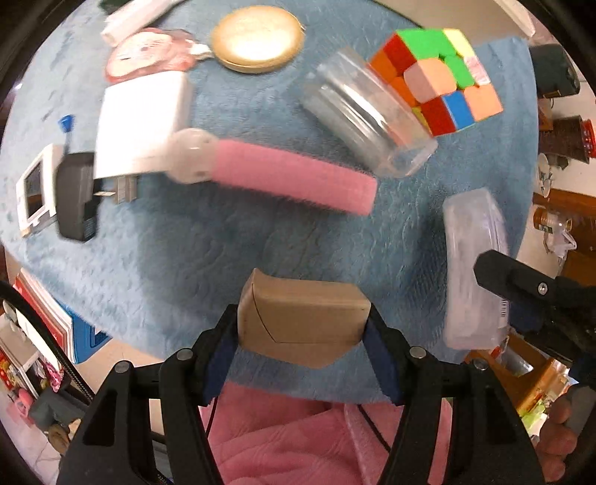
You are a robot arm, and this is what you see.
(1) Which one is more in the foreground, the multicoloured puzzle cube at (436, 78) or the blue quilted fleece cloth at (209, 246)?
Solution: the multicoloured puzzle cube
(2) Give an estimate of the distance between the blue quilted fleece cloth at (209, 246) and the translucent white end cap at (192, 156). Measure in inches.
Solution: 2.3 inches
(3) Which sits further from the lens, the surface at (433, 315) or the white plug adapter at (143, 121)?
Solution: the surface at (433, 315)
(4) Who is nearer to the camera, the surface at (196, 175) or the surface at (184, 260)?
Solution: the surface at (196, 175)
